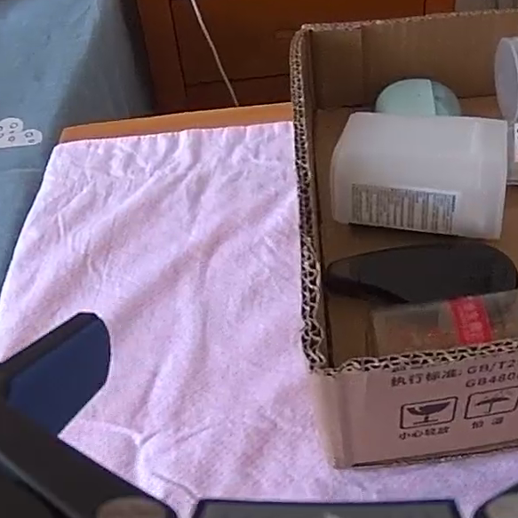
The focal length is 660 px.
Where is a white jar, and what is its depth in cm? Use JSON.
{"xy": [404, 172], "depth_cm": 30.6}
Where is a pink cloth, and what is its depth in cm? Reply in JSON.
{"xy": [172, 237], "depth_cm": 36.2}
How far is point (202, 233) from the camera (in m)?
0.36
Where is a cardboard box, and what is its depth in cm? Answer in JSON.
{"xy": [424, 405], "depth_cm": 21.9}
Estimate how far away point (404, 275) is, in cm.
29.5
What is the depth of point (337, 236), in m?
0.33
